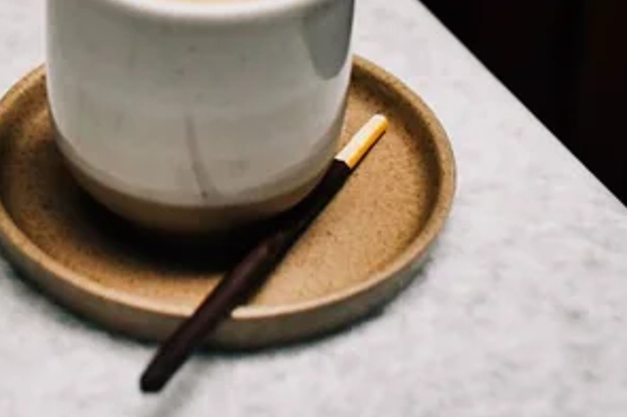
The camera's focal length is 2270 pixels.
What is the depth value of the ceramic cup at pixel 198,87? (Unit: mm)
602 mm
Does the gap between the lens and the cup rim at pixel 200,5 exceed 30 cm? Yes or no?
yes
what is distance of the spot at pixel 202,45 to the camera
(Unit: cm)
59.6 cm
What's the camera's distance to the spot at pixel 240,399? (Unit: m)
0.598 m
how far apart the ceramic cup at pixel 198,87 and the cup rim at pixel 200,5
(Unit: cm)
2.3 cm
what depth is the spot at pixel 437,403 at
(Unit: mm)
599 mm
